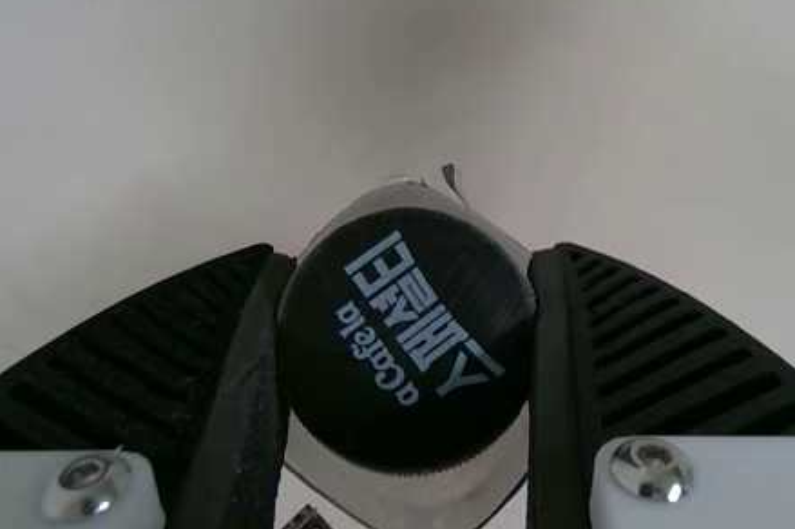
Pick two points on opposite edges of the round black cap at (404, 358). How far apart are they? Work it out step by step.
Physical size ~ 3.9 cm
Endpoints: (404, 209), (404, 471)
Apparent size = 471 - 209 = 262 px
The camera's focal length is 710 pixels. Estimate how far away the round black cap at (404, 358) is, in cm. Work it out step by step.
Depth = focal length * physical size / apparent size = 710 * 3.9 / 262 = 10.6 cm
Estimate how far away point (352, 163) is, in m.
0.319
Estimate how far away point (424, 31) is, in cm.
34.6
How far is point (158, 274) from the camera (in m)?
0.295
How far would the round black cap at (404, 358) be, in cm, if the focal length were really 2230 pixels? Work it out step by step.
Depth = focal length * physical size / apparent size = 2230 * 3.9 / 262 = 33.2 cm
